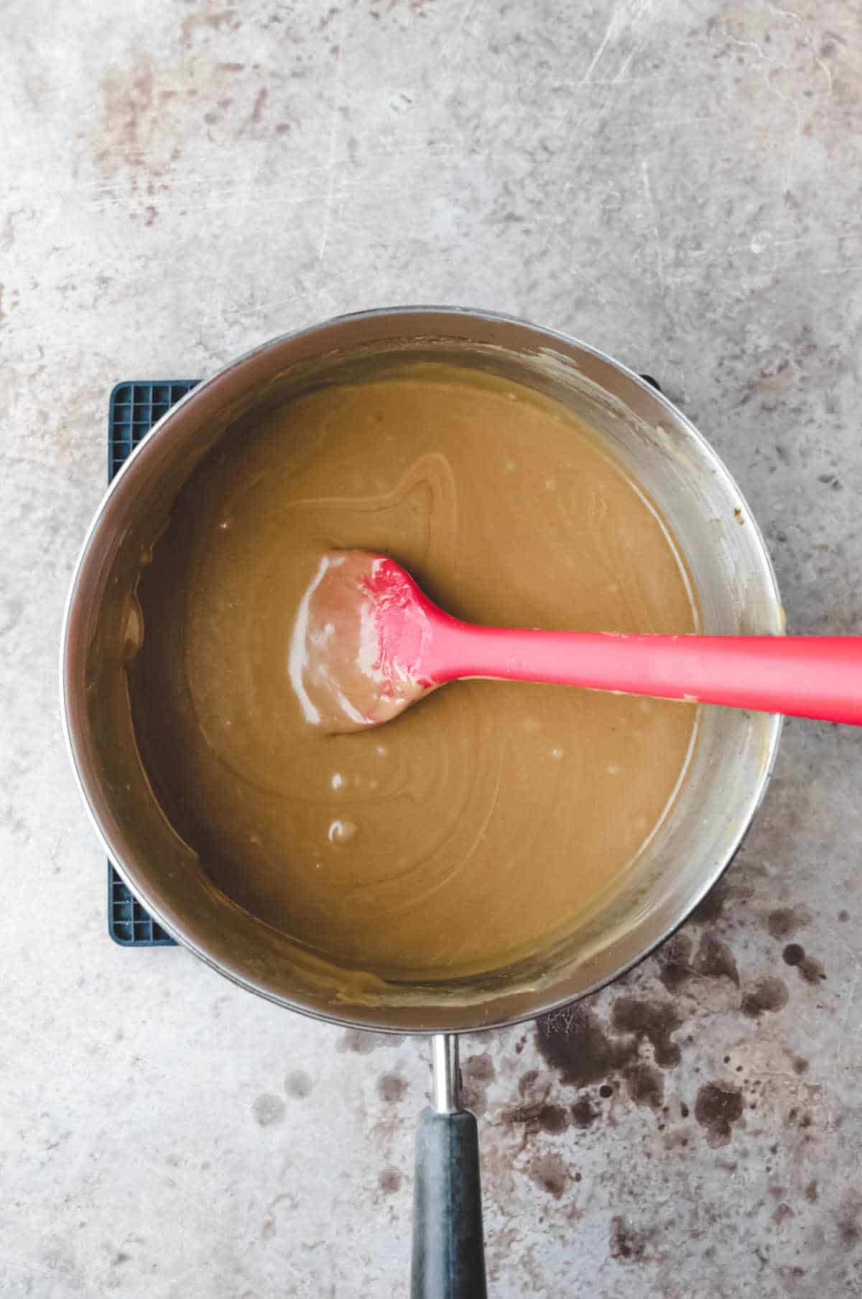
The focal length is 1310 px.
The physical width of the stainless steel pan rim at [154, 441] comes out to 20.0 cm.
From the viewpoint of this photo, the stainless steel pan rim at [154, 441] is 35.9 cm away.
